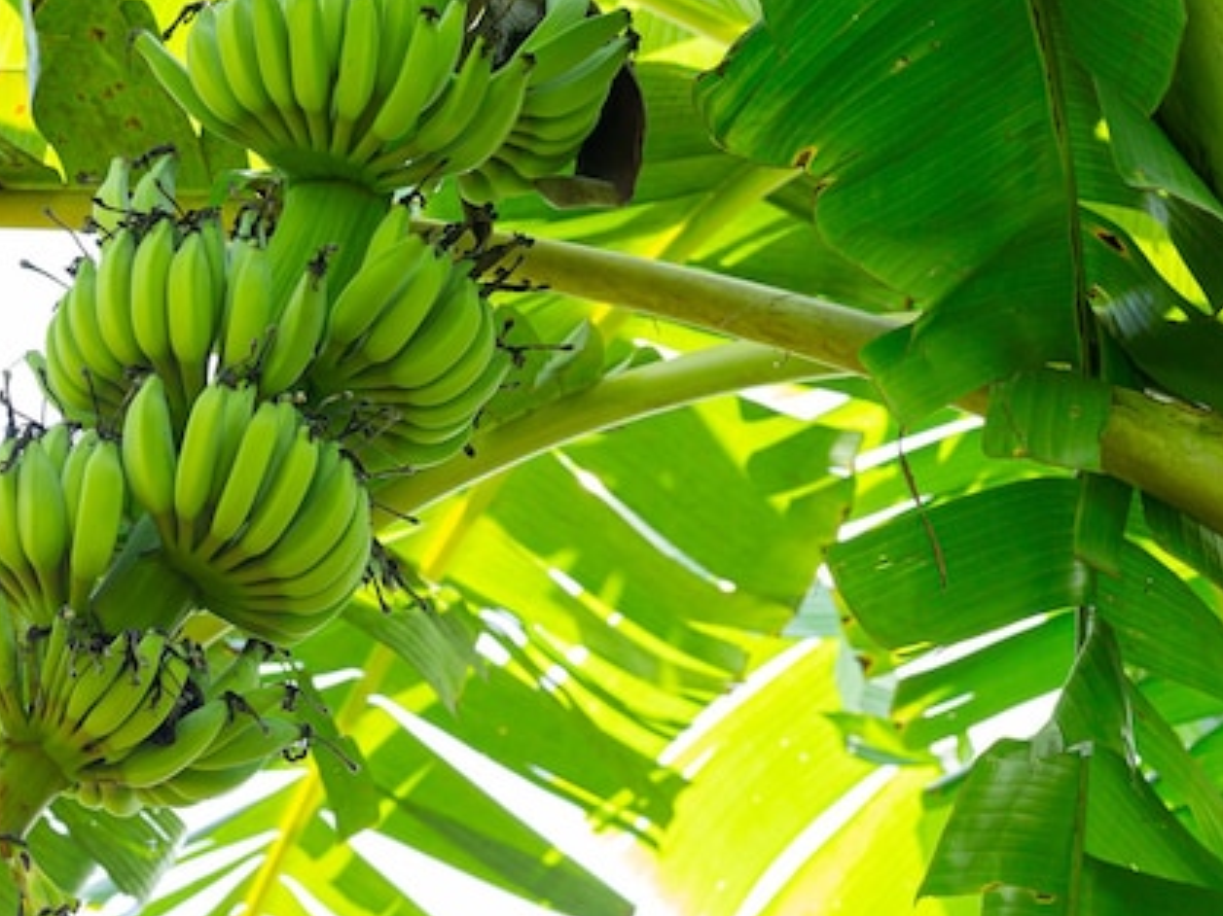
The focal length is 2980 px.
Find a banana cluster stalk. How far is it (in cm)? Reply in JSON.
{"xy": [249, 392], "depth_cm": 175.6}
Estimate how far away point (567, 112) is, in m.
1.98
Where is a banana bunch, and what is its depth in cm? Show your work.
Location: (345, 77)
Endpoints: (147, 48), (518, 109)
Size in pixels = √((518 - 147)² + (109 - 48)²) = 376 px
True size ≈ 23.8 cm
Depth = focal length · true size / size in pixels = 2980 · 23.8 / 376 = 188.6 cm
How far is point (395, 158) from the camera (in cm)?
190.3
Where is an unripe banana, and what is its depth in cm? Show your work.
Location: (42, 523)
Endpoints: (36, 441), (51, 616)
Size in pixels = √((51 - 36)² + (616 - 441)²) = 176 px
True size ≈ 10.2 cm
Depth = focal length · true size / size in pixels = 2980 · 10.2 / 176 = 172.7 cm
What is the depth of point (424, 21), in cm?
187.4
